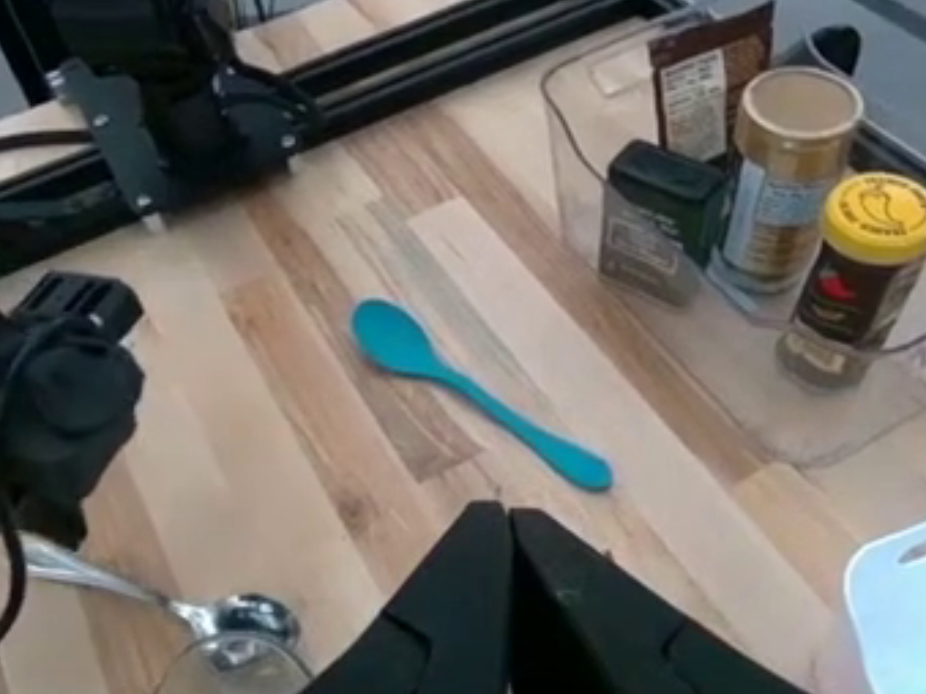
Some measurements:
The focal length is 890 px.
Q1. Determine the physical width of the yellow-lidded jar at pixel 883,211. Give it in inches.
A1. roughly 1.9 inches

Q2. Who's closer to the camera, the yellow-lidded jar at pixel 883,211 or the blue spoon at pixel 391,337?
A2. The yellow-lidded jar.

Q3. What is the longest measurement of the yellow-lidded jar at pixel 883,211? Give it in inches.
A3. It comes to about 4.4 inches.

